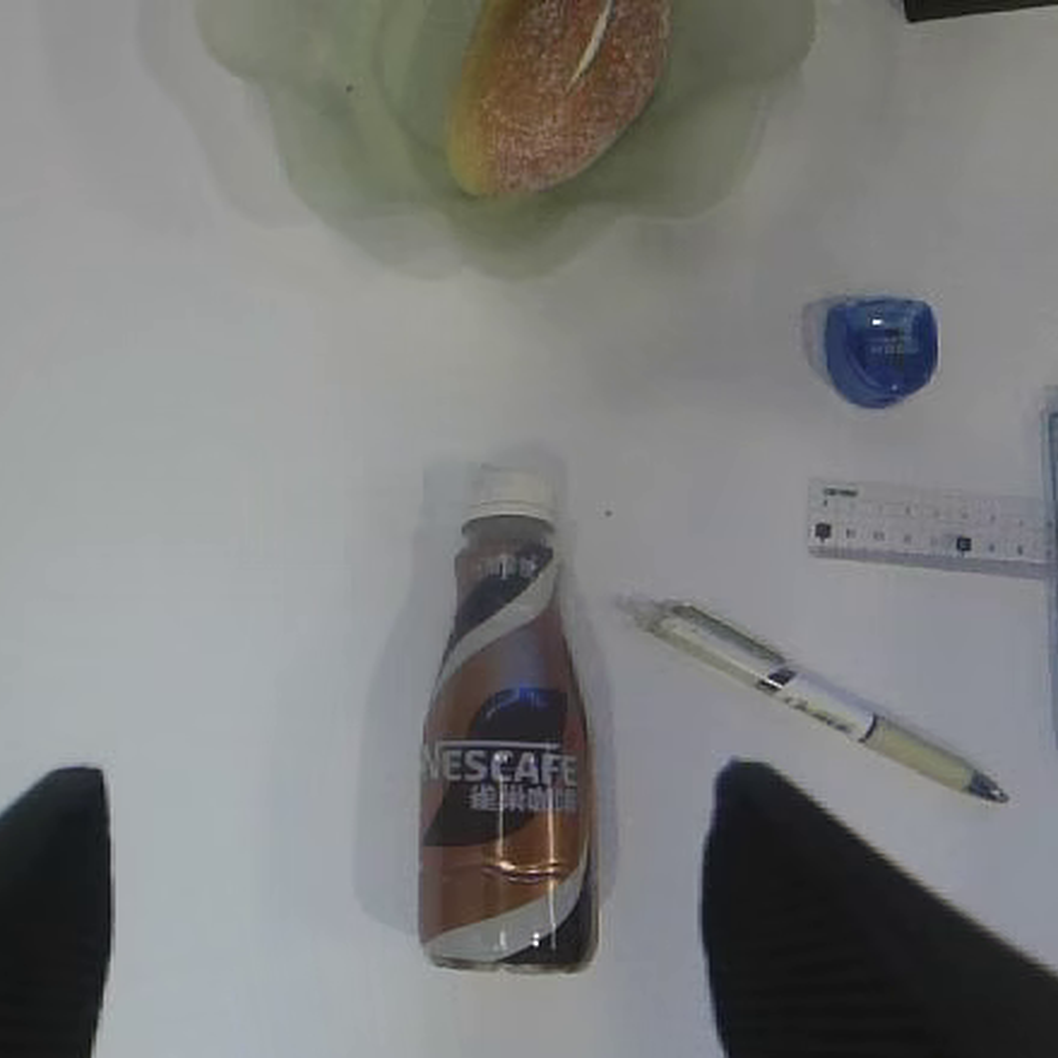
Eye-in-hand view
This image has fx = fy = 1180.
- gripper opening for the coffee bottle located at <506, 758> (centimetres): 5.4
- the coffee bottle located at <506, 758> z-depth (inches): 14.7
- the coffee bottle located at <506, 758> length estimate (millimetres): 162
